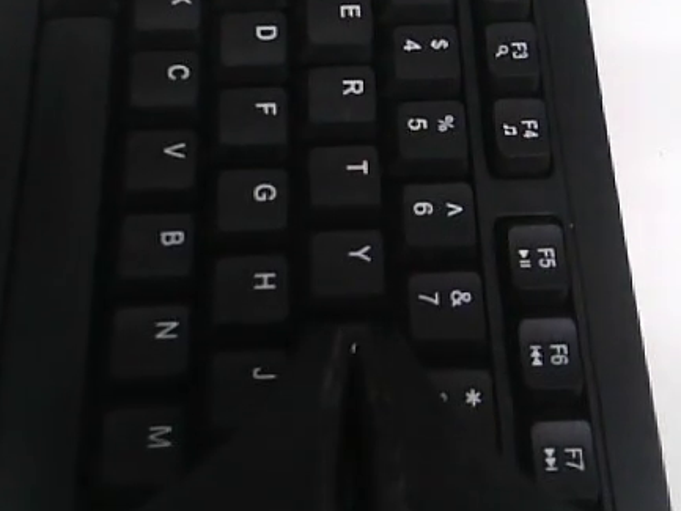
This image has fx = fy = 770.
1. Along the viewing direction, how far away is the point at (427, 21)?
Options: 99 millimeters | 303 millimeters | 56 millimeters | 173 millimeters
173 millimeters
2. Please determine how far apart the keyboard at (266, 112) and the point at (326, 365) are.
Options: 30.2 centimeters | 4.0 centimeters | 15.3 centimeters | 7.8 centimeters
7.8 centimeters
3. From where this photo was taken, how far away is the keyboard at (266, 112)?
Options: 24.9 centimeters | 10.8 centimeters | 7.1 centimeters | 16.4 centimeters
16.4 centimeters
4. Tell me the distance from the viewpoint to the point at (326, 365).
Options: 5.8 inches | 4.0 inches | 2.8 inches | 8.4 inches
4.0 inches
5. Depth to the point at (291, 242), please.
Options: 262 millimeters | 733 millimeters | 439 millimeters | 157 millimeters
157 millimeters
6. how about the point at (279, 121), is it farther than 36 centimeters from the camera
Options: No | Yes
No
